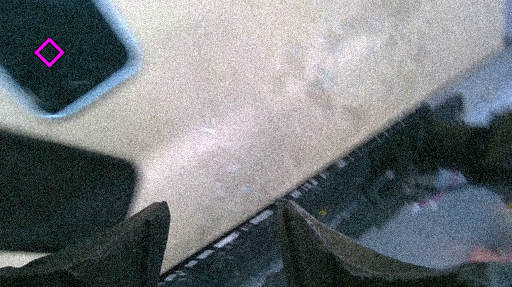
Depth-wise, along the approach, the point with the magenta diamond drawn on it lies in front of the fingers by 3.0 inches.
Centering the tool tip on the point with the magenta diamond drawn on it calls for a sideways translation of 4.1 inches to the left.
